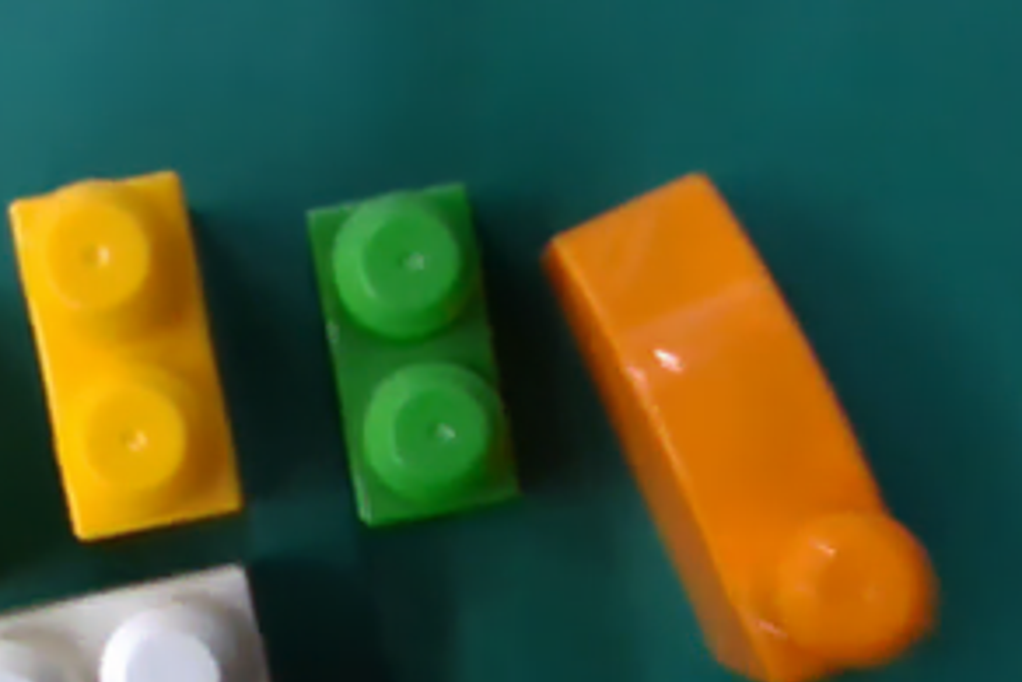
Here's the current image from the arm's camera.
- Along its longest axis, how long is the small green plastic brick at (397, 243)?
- Roughly 59 millimetres.
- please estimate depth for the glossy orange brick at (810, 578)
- Looks like 275 millimetres.
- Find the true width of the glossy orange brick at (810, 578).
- Somewhere near 39 millimetres.
